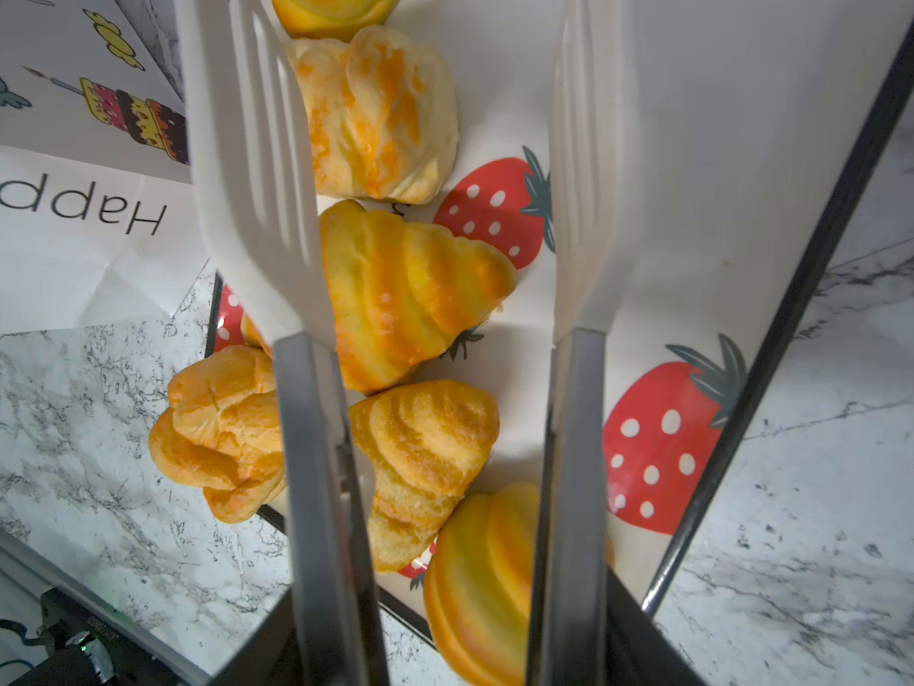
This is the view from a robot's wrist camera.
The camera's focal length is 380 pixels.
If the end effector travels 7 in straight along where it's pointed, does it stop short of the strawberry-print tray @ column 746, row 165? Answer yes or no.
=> No
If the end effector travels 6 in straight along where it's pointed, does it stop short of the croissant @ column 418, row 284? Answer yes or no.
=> No
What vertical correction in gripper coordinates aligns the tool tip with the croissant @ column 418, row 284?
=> 1.4 in up
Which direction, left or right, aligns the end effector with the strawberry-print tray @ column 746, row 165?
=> Right
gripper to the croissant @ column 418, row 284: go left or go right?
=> Left
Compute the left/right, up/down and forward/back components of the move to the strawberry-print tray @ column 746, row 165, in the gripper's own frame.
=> 3.7 in to the right, 3.0 in up, 3.3 in forward
